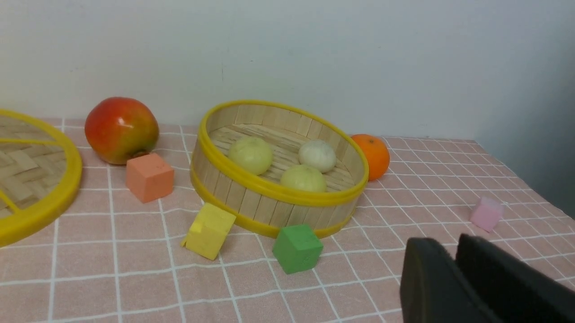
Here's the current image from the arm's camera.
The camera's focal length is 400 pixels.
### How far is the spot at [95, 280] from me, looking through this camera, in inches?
It's roughly 13.3 in from the lens.

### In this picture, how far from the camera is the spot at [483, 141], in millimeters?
The depth is 913 mm.

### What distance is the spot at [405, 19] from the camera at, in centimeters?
I'd say 62.8 cm.

